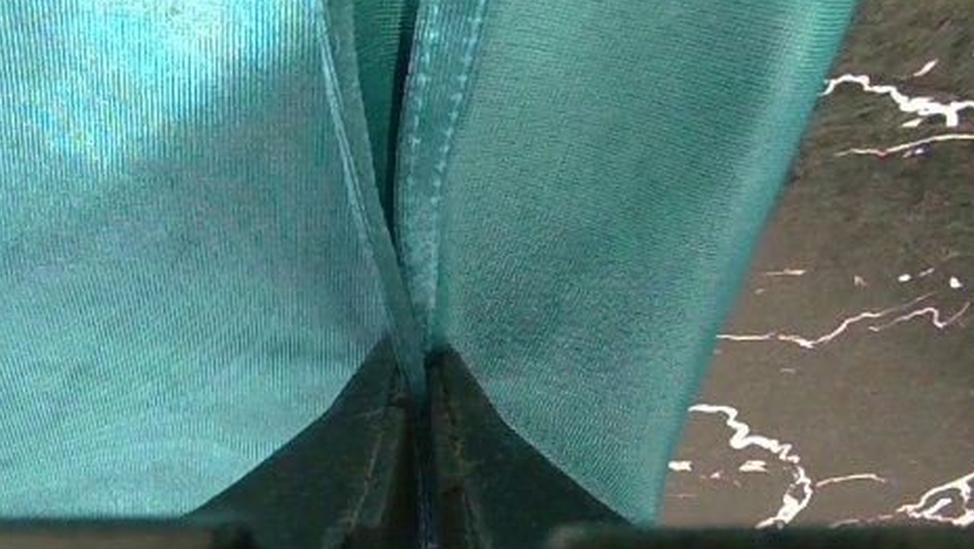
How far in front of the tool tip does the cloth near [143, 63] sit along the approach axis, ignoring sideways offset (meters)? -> 0.011 meters
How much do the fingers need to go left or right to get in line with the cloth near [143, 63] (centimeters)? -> 3.5 centimeters left
